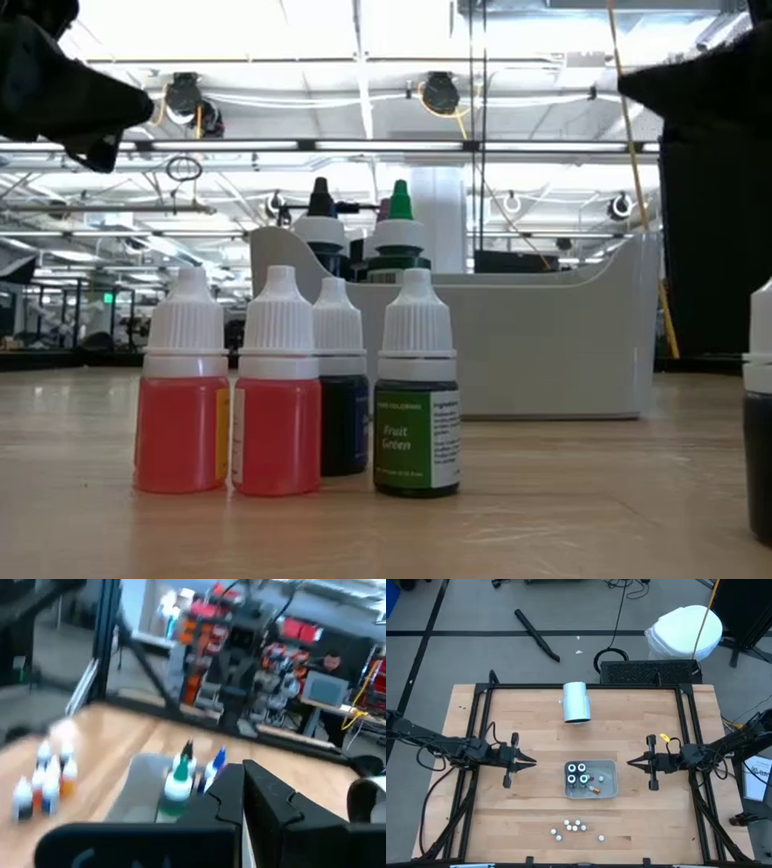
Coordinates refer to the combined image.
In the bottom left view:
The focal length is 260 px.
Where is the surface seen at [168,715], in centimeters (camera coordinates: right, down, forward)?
(-6.4, -2.0, 70.7)

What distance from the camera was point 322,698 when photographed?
86.01 inches

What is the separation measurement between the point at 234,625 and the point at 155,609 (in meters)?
4.01

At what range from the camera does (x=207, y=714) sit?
2.491 feet

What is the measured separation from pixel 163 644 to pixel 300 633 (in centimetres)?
225.5

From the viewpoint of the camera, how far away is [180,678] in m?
2.83

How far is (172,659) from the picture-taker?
110.51 inches

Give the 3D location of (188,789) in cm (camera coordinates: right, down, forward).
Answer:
(-0.4, 6.8, 26.9)

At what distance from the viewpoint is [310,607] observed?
412.3cm

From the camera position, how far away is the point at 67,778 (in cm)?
35.1

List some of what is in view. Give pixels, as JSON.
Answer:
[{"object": "person", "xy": [330, 663]}]

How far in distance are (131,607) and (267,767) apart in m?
4.32

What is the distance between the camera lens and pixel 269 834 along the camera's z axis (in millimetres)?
67

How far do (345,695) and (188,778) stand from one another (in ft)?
7.83

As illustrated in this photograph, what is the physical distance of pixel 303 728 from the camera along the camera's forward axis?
260.7cm

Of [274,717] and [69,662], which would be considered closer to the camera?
[274,717]

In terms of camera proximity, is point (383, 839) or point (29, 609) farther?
point (29, 609)

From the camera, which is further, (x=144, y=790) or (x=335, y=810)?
(x=335, y=810)
